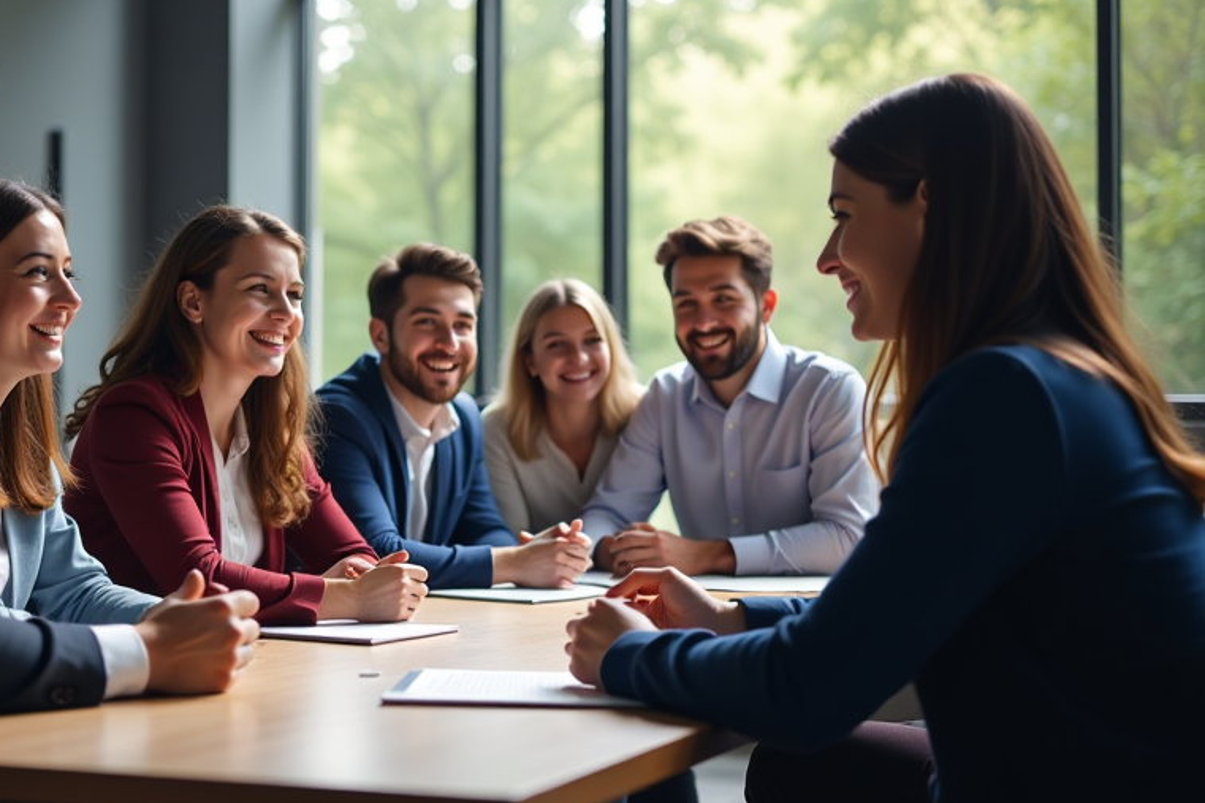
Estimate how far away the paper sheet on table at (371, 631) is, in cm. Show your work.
Endpoints: (260, 633), (454, 633)
True span ≈ 28.4 cm
Span in pixels = 454 − 260 = 194 px
Focal length ≈ 1620 px
Depth = focal length × true span / span in pixels = 1620 × 28.4 / 194 = 237.2 cm
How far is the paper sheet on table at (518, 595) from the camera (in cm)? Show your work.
Endpoints: (430, 594), (604, 594)
True span ≈ 32.2 cm
Span in pixels = 604 − 430 = 174 px
Depth = focal length × true span / span in pixels = 1620 × 32.2 / 174 = 299.8 cm
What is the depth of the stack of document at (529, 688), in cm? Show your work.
Endpoints: (381, 698), (644, 704)
True span ≈ 28.9 cm
Span in pixels = √((644 − 381)² + (704 − 698)²) = 263 px
Depth = focal length × true span / span in pixels = 1620 × 28.9 / 263 = 178.0 cm
